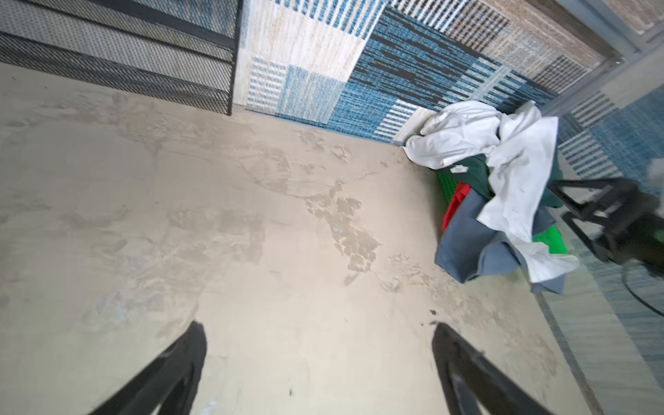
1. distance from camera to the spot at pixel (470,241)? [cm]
I'd say 48.9 cm.
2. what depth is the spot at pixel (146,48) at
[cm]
I'd say 38.3 cm.
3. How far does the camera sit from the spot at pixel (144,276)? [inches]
That's 11.7 in.
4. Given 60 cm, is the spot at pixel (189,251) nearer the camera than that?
Yes.
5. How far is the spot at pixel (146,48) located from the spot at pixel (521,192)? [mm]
The distance is about 828 mm.
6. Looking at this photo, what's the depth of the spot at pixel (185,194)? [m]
It's roughly 0.366 m from the lens.
